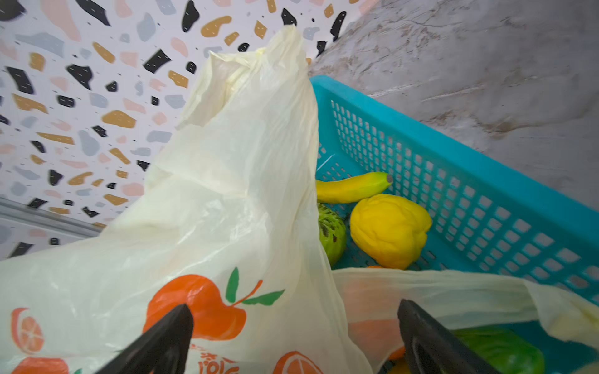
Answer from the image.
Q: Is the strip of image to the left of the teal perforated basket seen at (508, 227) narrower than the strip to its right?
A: No.
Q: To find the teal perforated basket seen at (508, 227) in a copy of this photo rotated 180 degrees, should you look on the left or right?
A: Left.
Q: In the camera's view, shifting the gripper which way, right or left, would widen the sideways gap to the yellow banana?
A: Left.
